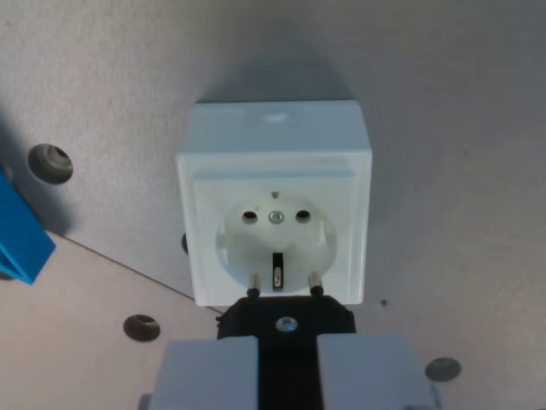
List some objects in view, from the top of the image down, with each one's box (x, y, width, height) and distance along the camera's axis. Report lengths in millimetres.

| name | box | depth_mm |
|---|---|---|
| white power socket | [177, 101, 195, 205] | 162 |
| blue plastic part | [0, 172, 55, 112] | 202 |

